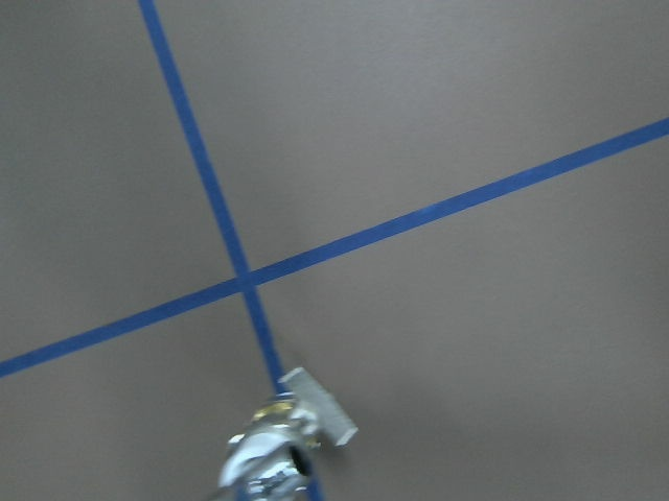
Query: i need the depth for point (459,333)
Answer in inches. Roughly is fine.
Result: approx. 12 in
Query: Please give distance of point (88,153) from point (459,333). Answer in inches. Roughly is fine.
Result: approx. 11 in
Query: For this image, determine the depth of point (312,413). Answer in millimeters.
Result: approx. 259 mm
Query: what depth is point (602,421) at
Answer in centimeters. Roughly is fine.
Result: approx. 30 cm
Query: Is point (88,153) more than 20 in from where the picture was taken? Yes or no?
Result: no
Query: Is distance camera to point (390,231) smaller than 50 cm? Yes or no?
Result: yes
